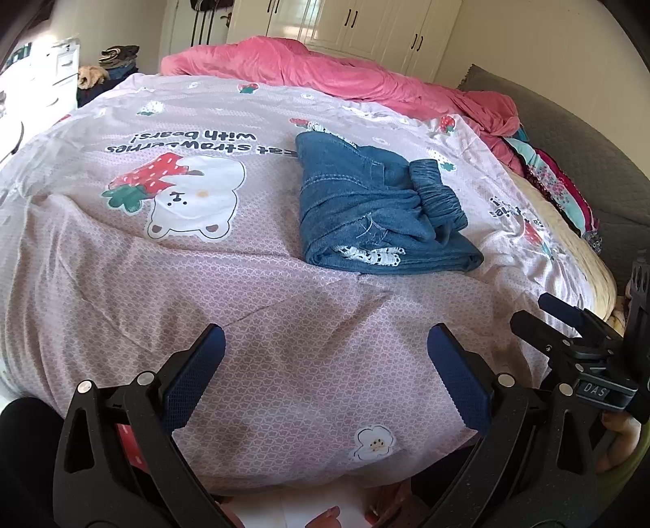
Let me know the depth of the pink strawberry-print bedsheet at (284,325). A rough figure will do.
144 millimetres

Figure out the depth difference between point (404,324) and the closer point (470,360)
A rough figure will do.
90 millimetres

Need the farther of point (291,49) and point (502,305) from the camera.
Point (291,49)

Which sits closer to the camera, point (357,248) or point (507,210), in this frame?
Point (357,248)

